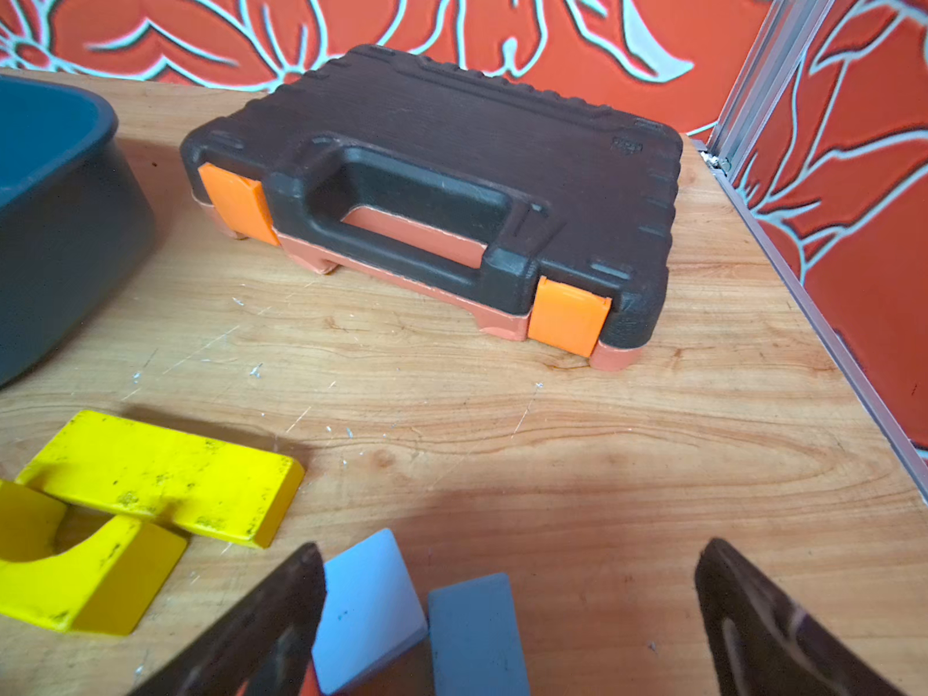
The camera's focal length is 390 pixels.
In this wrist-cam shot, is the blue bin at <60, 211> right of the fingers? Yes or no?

no

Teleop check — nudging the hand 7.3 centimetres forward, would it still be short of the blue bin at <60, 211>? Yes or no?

yes

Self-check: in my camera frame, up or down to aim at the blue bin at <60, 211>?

up

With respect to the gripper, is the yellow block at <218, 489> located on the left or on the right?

left

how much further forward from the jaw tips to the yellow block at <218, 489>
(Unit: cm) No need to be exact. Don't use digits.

four centimetres

